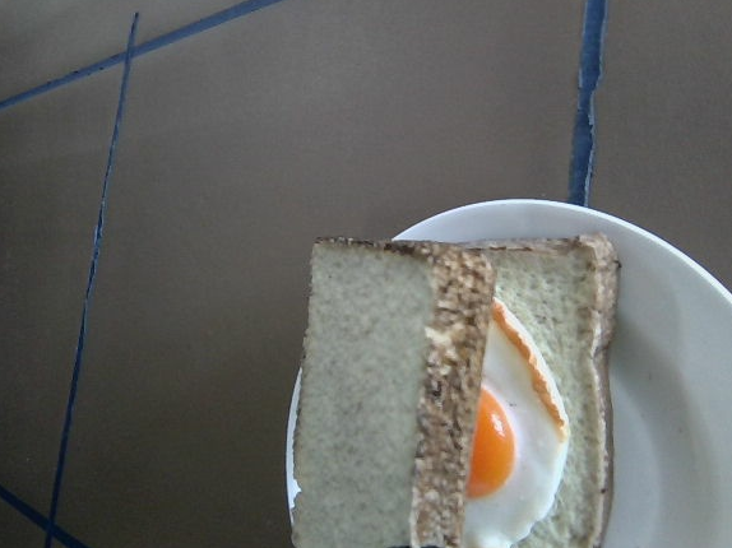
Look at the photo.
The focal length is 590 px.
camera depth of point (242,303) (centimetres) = 36
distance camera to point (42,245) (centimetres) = 55
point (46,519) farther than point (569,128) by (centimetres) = 22
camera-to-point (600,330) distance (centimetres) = 19
